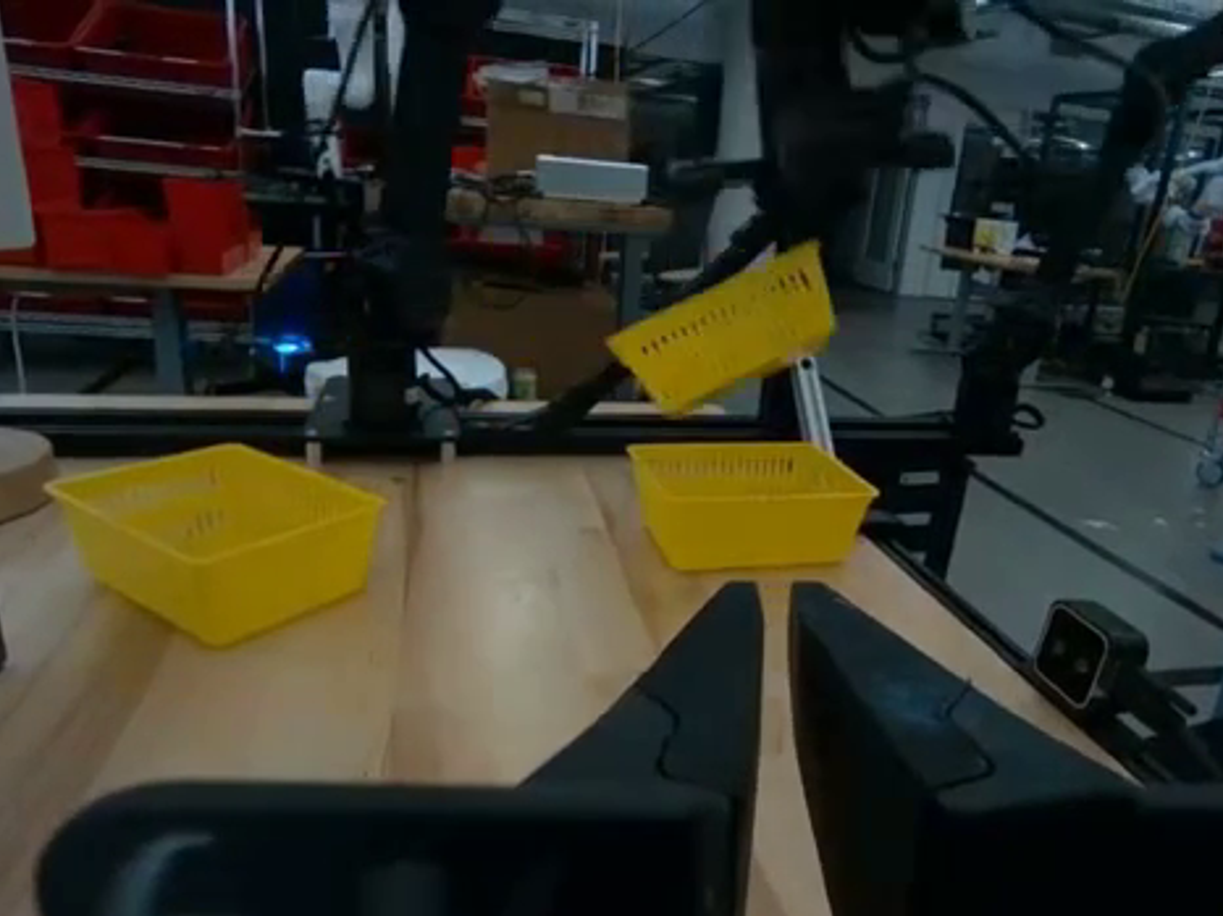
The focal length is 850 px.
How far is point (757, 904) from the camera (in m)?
0.314
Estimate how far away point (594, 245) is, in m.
2.694
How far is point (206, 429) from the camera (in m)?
0.711
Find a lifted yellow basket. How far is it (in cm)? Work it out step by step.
Location: (725, 332)
Edge pixels: (638, 379), (825, 291)
Size in pixels = √((825 - 638)² + (379 - 291)²) = 207 px
Real size ≈ 15.0 cm
Distance from the camera = focal length · real size / size in pixels = 850 · 15.0 / 207 = 61.6 cm
